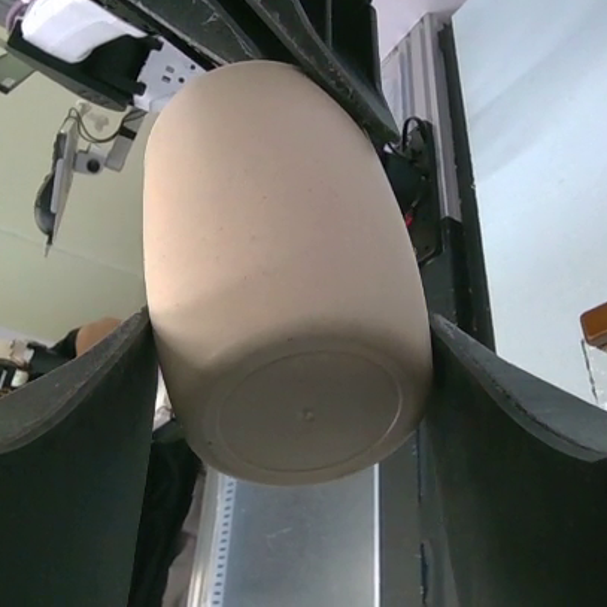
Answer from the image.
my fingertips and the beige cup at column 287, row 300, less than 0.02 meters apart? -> no
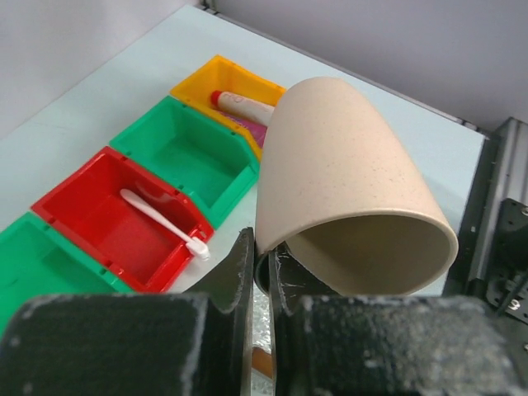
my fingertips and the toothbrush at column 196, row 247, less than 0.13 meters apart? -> no
